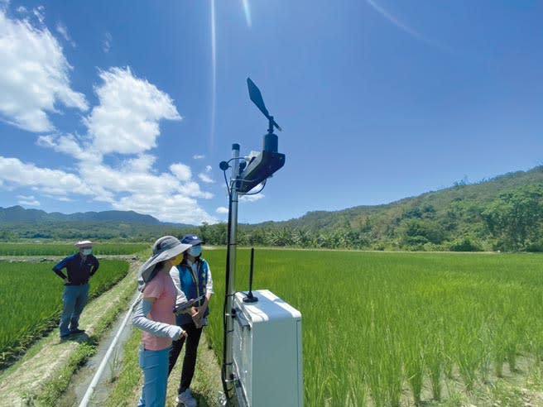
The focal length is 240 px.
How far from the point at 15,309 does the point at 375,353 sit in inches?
260

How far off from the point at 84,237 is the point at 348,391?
3684 inches

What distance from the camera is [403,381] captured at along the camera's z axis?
8.16 ft

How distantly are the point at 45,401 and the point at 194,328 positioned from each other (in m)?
1.82

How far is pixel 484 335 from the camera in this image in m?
3.03

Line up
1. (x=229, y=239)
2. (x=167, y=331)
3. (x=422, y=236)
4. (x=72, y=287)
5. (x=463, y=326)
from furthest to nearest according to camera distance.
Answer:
(x=422, y=236) > (x=72, y=287) > (x=463, y=326) > (x=229, y=239) > (x=167, y=331)

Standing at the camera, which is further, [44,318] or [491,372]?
[44,318]

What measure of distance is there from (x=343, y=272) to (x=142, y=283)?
9028 mm

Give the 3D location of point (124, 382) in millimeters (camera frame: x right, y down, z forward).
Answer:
(-1721, 2099, 2795)

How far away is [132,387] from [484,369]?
3.94m

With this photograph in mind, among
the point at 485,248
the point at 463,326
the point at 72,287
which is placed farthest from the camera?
the point at 485,248

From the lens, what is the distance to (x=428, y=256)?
20.2 m

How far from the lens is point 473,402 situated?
225 centimetres

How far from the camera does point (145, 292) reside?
1658 mm

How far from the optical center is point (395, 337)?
9.71 ft

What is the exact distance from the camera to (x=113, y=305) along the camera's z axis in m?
6.08

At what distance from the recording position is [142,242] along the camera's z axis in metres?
56.0

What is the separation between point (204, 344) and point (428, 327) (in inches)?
137

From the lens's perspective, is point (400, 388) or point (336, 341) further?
point (336, 341)

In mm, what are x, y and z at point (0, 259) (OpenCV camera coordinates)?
(-20663, 4259, 18188)

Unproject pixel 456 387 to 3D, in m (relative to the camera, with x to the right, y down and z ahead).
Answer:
(1.97, 1.96, 2.54)

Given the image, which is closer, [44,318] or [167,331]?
[167,331]

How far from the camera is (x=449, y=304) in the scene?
4.69 m
